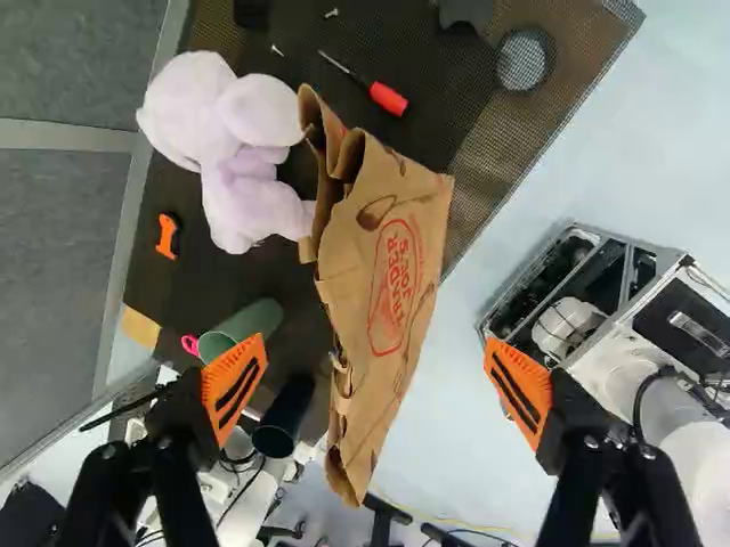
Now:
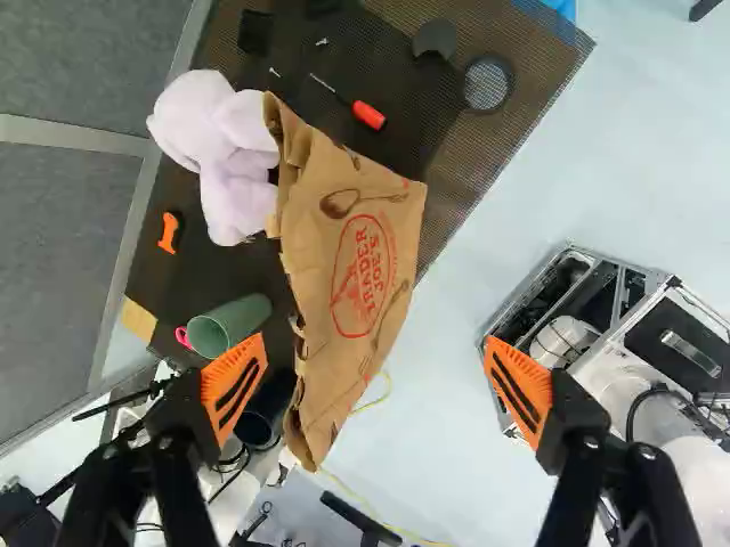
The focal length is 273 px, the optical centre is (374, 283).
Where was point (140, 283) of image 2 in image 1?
[140, 289]
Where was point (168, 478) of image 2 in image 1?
on the gripper
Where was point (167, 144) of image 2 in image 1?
[161, 142]
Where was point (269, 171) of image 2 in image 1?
[277, 167]
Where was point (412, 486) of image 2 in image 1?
[422, 468]
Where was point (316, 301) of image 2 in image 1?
[356, 330]
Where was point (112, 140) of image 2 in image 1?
[96, 137]
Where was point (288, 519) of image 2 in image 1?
[300, 503]
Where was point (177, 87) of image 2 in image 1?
[170, 74]
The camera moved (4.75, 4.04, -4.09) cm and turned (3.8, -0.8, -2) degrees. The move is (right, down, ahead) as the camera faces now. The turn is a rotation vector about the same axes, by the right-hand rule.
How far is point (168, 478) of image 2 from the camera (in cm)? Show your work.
Same point in image 1: it moves with the camera, so can't triangulate
Estimated depth ≈ 9.2 cm
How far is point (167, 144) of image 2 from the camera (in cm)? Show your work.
Same point in image 1: (161, 142)
Lens distortion: small
Without the rotation = (161, 142) rotated by (-3.8, 0.8, 2) degrees = (178, 159)
Disparity in y = 159 − 144 = 15 px
Pixels from centre = 159 − 283 = -124 px
Depth = (focal length × move down − pixels from centre × move ahead) / disparity = (273 × 4.04 − (-124) × (-4.09)) / 15 = (1102.92 − 507.16) / 15 = 595.76 / 15 = 39.7 cm
